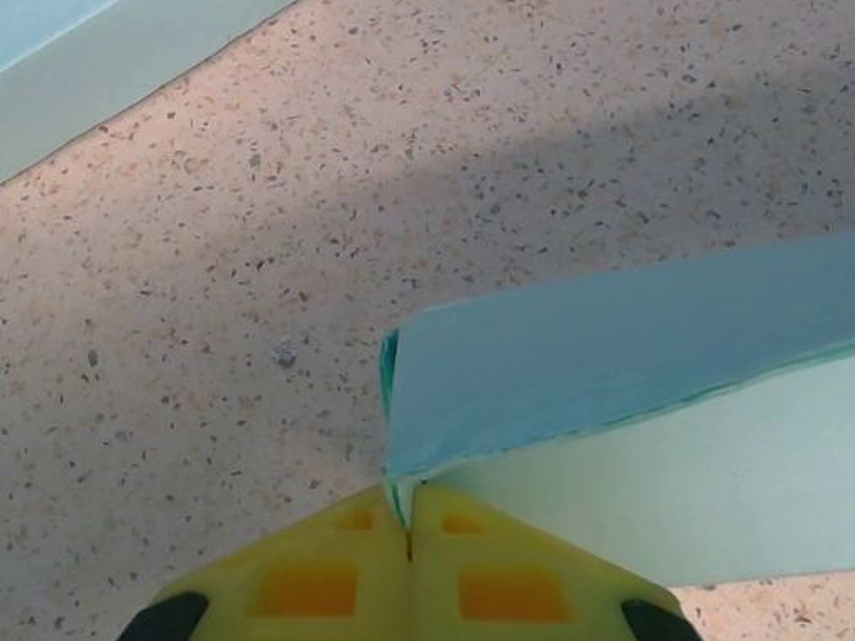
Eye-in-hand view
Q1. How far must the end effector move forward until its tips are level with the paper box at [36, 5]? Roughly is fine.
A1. The fingertips would draw level with the paper box at [36, 5] after a forward move of 156 millimeters.

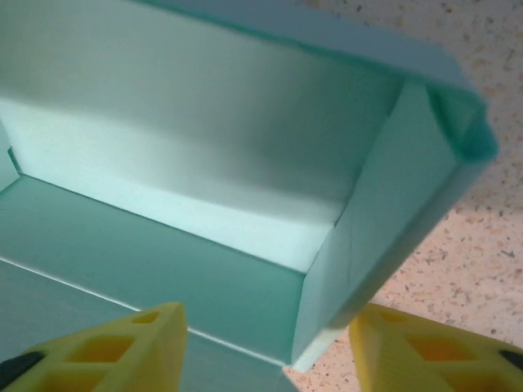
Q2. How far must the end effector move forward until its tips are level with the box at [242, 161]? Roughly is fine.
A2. The fingertips would draw level with the box at [242, 161] after a forward move of 45 millimeters.

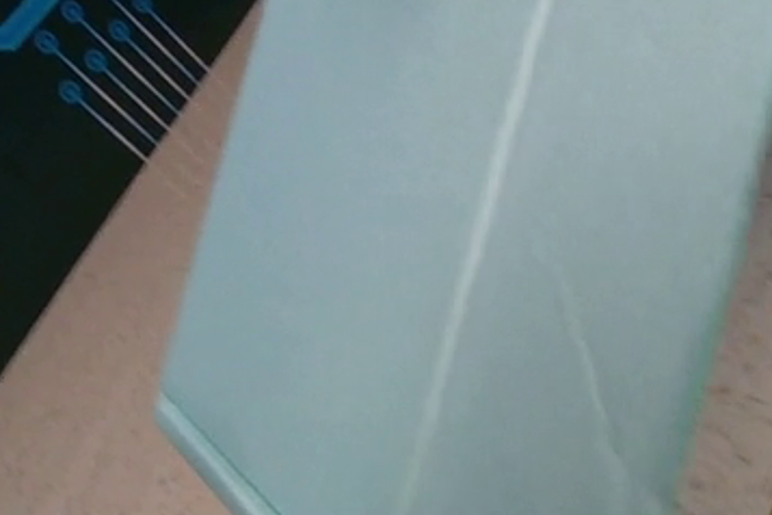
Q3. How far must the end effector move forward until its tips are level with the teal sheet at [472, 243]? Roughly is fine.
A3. The fingertips would draw level with the teal sheet at [472, 243] after a forward move of 44 millimeters.

